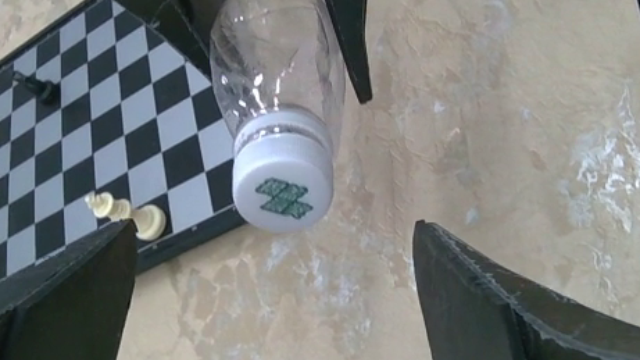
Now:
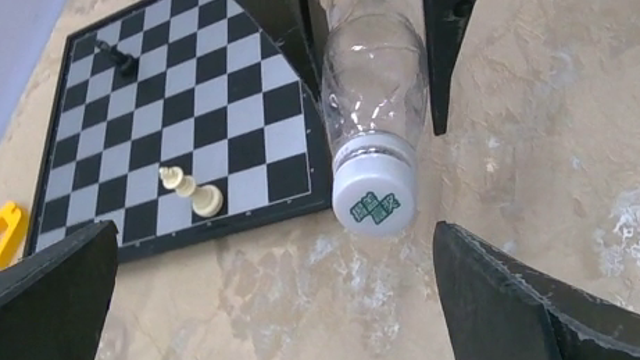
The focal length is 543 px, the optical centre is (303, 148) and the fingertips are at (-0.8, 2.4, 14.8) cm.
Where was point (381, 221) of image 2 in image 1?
[293, 211]
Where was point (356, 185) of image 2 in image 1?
[254, 174]
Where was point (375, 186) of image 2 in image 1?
[277, 172]
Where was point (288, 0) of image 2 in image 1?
out of view
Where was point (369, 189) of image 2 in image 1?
[269, 176]
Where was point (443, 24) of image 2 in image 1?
out of view
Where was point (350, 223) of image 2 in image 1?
[262, 217]
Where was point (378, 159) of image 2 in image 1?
[279, 139]
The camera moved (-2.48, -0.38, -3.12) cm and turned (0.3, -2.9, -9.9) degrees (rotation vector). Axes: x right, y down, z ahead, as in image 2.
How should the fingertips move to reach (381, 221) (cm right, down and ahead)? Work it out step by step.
In image 1: (293, 211)
Lens distortion: small
Without the rotation = (293, 211) rotated by (-0.3, 2.9, 9.9) degrees = (309, 214)
Parallax in x = 309 - 381 = -72 px
Pixels from centre = 309 - 303 = 6 px
Depth = (focal length * move right - pixels from centre * move ahead) / parallax = (543 * (-2.48) - 6 * (-3.12)) / (-72) = (-1346.64 - (-18.72)) / (-72) = -1327.92 / (-72) = 18.4 cm
Right of the camera = (x - centre x) * depth / focal length = (381 - 303) * 18.4 / 543 = 2.6 cm
Down from the camera = (y - centre y) * depth / focal length = (221 - 148) * 18.4 / 543 = 2.5 cm
From the fingertips = (right, down, depth) - fingertips = (2.6, 2.5, 18.4) - (-0.8, 2.4, 14.8) = (3.4, 0.1, 3.6) cm
Between the fingers? no
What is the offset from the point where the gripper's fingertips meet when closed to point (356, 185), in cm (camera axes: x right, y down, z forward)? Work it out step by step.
In image 1: (254, 174)
Lens distortion: small
Without the rotation = (254, 174) rotated by (-0.3, 2.9, 9.9) degrees = (277, 170)
Parallax in x = 277 - 356 = -79 px
Pixels from centre = 277 - 303 = -26 px
Depth = (focal length * move right - pixels from centre * move ahead) / parallax = (543 * (-2.48) - (-26) * (-3.12)) / (-79) = (-1346.64 - 81.12) / (-79) = -1427.76 / (-79) = 18.1 cm
Right of the camera = (x - centre x) * depth / focal length = (356 - 303) * 18.1 / 543 = 1.8 cm
Down from the camera = (y - centre y) * depth / focal length = (185 - 148) * 18.1 / 543 = 1.2 cm
From the fingertips = (right, down, depth) - fingertips = (1.8, 1.2, 18.1) - (-0.8, 2.4, 14.8) = (2.6, -1.2, 3.3) cm
Between the fingers? no
